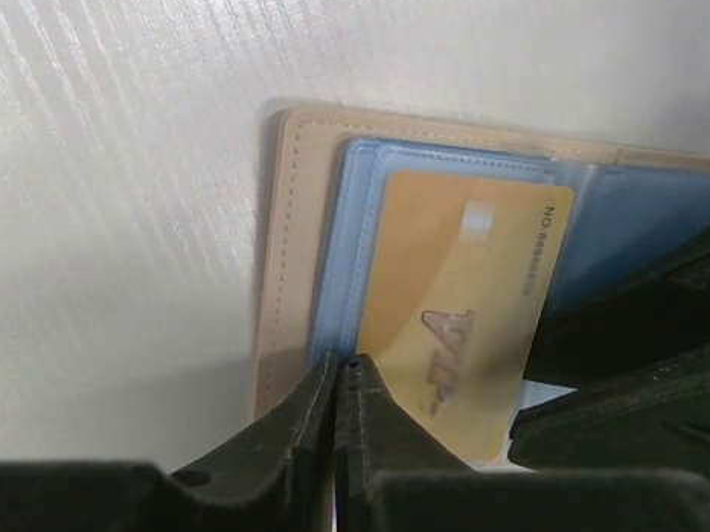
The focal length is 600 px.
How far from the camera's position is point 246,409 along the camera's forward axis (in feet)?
0.49

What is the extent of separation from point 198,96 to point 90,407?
0.07m

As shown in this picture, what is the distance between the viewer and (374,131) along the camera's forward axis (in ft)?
0.46

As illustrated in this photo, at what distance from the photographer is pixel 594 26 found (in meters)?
0.16

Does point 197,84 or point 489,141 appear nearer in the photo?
point 197,84

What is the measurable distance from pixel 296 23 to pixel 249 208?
4.0cm

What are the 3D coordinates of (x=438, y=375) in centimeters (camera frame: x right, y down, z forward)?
(2.3, 3.0, 16.1)

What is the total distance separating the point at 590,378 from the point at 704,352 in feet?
0.15

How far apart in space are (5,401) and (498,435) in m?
0.13

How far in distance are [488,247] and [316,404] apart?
0.07m

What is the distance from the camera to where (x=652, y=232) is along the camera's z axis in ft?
0.58

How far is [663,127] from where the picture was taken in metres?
0.18

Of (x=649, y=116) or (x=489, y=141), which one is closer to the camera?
(x=489, y=141)

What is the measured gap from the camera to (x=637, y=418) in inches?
5.10

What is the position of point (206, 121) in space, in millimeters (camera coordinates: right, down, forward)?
(-31, -30, 126)

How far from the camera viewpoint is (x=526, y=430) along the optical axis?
14.1cm

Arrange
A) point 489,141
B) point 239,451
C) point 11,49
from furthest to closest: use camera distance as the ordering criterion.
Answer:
point 489,141 > point 11,49 > point 239,451

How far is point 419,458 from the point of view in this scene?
3.15 inches

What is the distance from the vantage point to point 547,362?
171 mm

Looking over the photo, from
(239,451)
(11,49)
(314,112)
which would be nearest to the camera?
(239,451)

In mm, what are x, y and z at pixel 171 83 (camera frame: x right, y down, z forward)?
(-37, -37, 121)

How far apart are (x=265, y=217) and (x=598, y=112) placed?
0.328ft

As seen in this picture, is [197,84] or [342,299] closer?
[197,84]
